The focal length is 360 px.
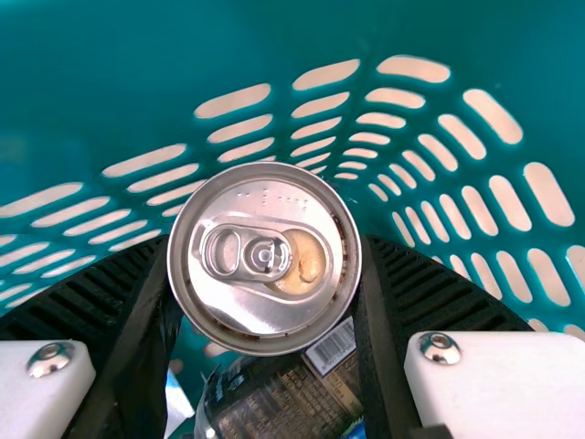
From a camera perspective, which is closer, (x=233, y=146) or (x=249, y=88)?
(x=249, y=88)

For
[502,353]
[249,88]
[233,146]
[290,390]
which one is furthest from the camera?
[290,390]

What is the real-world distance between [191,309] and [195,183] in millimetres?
59

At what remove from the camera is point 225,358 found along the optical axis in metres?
0.242

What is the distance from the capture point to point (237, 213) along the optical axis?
110mm

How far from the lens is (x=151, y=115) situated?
0.090 m

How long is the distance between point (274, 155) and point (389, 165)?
0.075 meters

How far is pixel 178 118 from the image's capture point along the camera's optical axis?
97 mm

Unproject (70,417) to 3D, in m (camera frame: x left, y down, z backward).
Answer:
(0.039, 0.036, -0.062)

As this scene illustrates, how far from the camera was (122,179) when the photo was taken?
0.117 meters

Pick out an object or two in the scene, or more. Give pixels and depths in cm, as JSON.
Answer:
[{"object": "can", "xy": [265, 260], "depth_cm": 10.6}, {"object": "basket", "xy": [201, 46], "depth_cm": 7.5}]

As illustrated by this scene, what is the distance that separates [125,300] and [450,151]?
0.138 meters

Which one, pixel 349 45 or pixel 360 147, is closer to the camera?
pixel 349 45

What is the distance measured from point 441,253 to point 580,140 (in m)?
0.107

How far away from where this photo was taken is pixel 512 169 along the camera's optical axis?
135mm

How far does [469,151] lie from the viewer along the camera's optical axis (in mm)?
147

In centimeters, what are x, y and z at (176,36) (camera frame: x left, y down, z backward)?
(2.3, -3.5, -6.9)

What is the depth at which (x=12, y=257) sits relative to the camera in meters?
0.138
